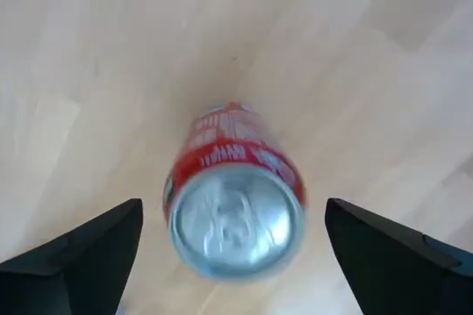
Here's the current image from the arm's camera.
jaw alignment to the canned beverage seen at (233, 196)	Right by 1 millimeter and up by 5 millimeters.
